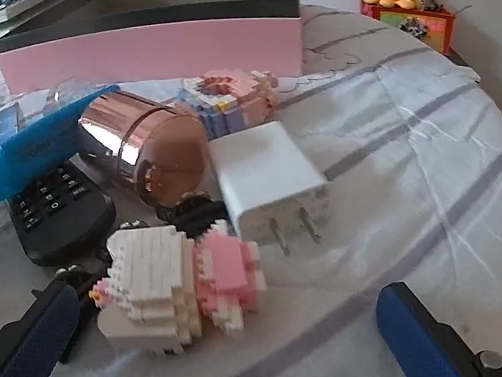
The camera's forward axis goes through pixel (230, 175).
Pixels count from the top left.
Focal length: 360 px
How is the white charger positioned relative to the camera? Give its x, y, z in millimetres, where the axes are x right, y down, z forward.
(19, 5, 132)

